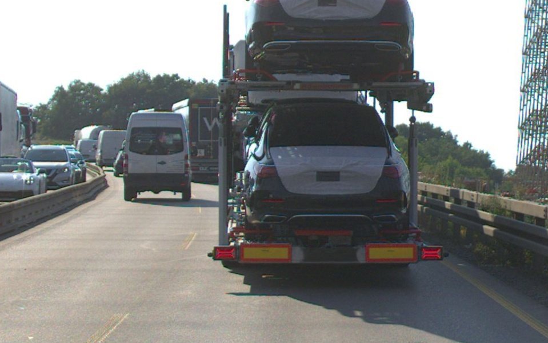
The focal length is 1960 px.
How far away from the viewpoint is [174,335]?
16.1 meters

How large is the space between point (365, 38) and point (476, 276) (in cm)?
410

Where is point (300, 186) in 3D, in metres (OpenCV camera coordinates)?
(0.28, 0.16, 20.81)

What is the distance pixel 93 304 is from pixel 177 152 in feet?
126

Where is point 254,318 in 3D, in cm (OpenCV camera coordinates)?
(-18, 133, 1783)

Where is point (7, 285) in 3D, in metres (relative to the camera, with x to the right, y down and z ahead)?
(-2.89, 1.23, 21.39)

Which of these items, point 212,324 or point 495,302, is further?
point 495,302

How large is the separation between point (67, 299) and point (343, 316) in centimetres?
315

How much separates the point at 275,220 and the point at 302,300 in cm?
99

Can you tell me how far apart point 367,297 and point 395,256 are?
908 millimetres

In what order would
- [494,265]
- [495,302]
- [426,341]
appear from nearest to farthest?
1. [426,341]
2. [495,302]
3. [494,265]

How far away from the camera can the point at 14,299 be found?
19.6 m

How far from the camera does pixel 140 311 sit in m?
18.3

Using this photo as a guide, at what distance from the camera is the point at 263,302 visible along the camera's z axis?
19489 mm

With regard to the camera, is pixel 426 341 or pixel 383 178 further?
pixel 383 178

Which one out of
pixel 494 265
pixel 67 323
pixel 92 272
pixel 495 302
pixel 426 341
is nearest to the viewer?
pixel 426 341

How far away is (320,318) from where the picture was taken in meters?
17.9

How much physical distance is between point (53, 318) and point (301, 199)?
12.9 feet

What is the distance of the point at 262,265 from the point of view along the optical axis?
69.1 ft

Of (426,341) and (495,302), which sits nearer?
(426,341)

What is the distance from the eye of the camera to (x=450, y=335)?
53.3ft

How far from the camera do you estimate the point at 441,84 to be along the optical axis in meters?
21.5

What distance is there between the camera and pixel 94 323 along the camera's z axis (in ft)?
56.1
